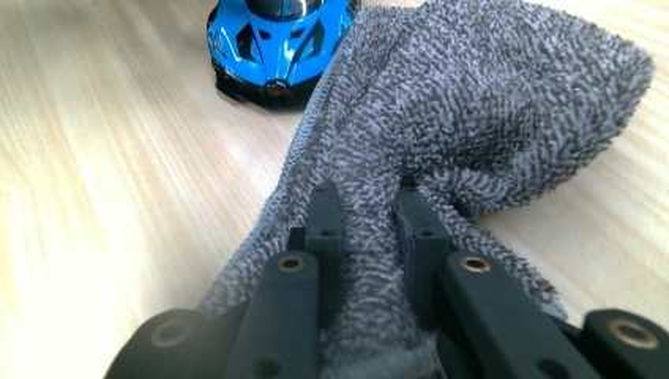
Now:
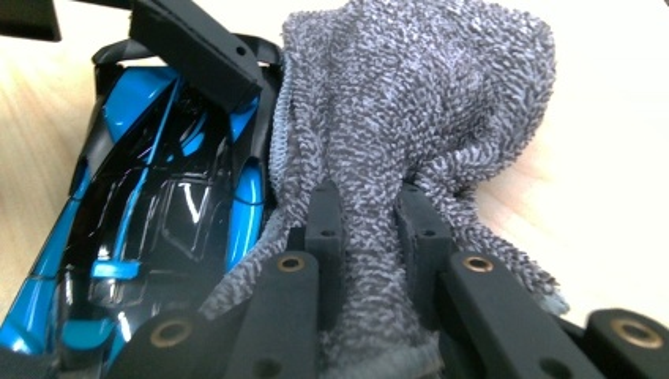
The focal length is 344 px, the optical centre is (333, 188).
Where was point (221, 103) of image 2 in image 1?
moved
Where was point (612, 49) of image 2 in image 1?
out of view
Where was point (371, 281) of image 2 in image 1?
moved
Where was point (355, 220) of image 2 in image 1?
moved
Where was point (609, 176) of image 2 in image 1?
out of view
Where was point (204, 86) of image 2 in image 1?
moved
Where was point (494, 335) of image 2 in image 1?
on the gripper
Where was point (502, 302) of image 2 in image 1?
on the gripper
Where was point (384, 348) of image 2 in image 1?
moved
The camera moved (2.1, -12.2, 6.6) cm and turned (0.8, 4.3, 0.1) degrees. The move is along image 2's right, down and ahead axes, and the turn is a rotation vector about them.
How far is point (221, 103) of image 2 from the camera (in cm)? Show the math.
In image 1: it moved, so can't triangulate
Estimated depth ≈ 11.1 cm
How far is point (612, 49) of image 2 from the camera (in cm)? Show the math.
In image 1: out of view, so can't triangulate
Estimated depth ≈ 15.7 cm
